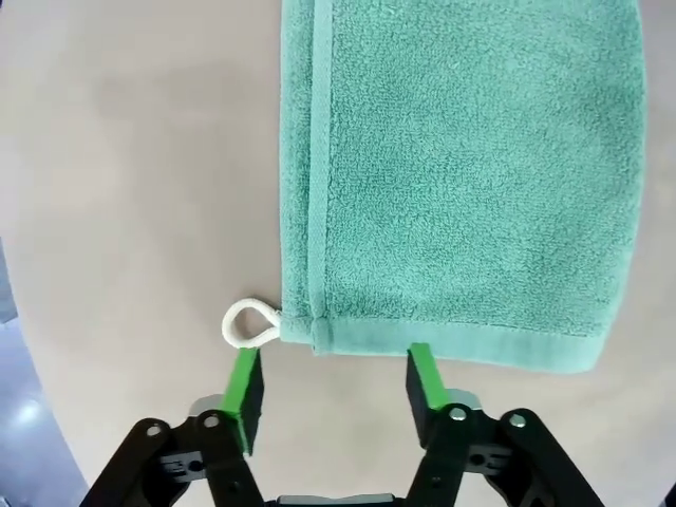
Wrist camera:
1. Check which of the surface at (642, 348) and the surface at (456, 97) is farther from the camera.
surface at (642, 348)
2. What's the length of the vector from the surface at (456, 97) to the surface at (562, 223)? [m] Just the number.
0.081
3. What's the z-distance of the surface at (643, 236) from the camera? [m] Just the number.
0.167
4. Which of the surface at (116, 307) and the surface at (562, 223) is at the greater distance from the camera?
surface at (116, 307)
5. Give me the range from the camera to the surface at (372, 112). [m] Just the number.
0.157
6. How much distance lies between the surface at (643, 236) and the surface at (642, 348), point to point? [m] Just the number.
0.078
7. camera to the surface at (450, 138) distance pls
[m] Just the number.
0.159
